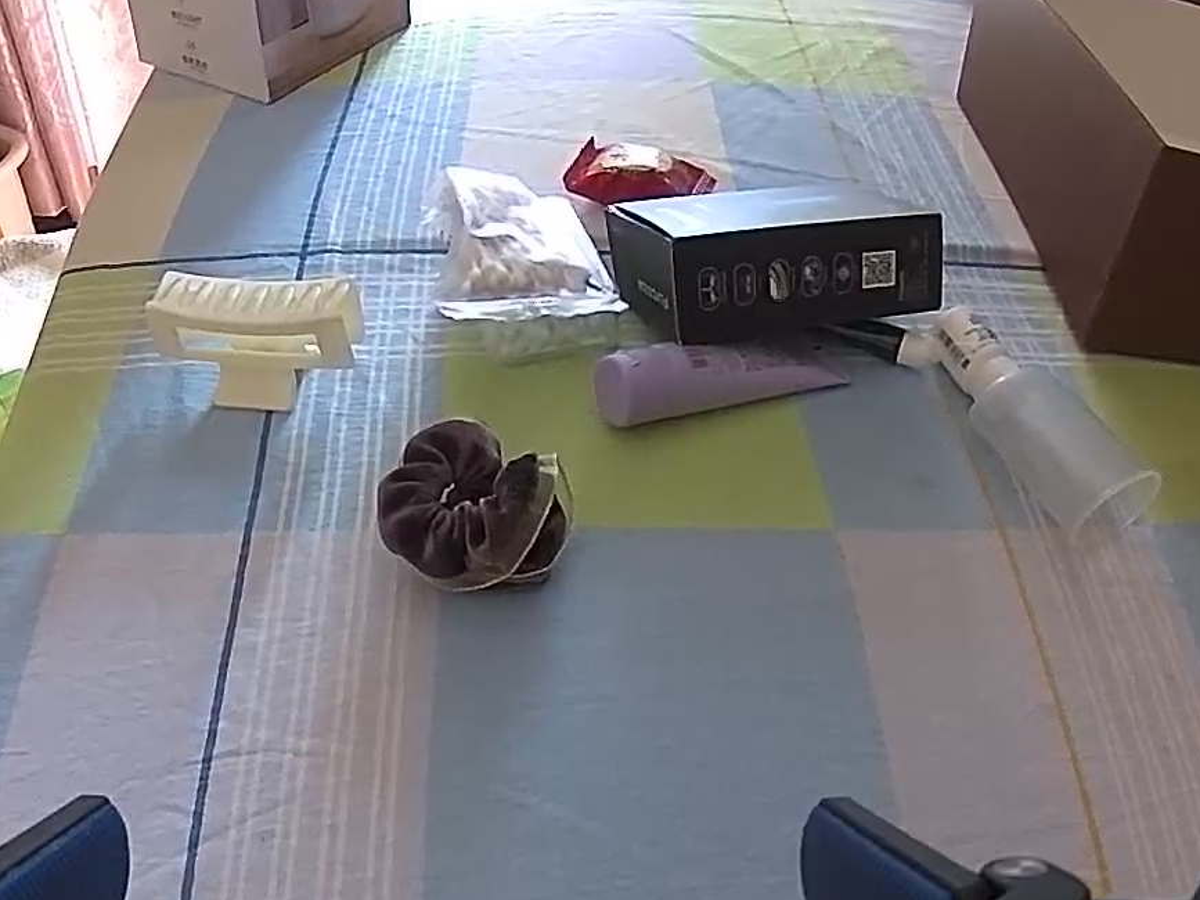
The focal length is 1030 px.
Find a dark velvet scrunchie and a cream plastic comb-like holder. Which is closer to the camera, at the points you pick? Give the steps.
Dark velvet scrunchie: at (476, 503), depth ≈ 34.5 cm
Cream plastic comb-like holder: at (255, 326), depth ≈ 40.1 cm
Depths: 34.5 < 40.1
Answer: dark velvet scrunchie
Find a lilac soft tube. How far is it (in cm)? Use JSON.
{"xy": [716, 378], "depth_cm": 40.0}
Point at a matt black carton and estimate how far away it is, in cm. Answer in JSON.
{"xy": [778, 259], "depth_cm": 39.1}
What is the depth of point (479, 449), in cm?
35.8
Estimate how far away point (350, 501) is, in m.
0.39
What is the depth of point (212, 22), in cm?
55.6
